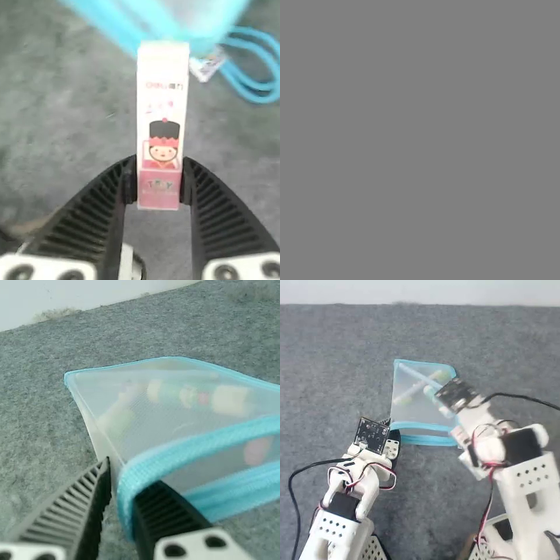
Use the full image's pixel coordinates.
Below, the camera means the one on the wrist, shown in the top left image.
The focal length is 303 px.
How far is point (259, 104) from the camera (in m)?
0.24
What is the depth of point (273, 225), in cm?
26.0
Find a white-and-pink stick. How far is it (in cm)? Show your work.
Pixel: (161, 112)
Edges: (136, 125), (184, 125)
Span in pixels = 184 - 136 = 48 px
Actual span ≈ 1.7 cm
Depth = focal length * actual span / span in pixels = 303 * 1.7 / 48 = 10.7 cm
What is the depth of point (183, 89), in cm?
10.6
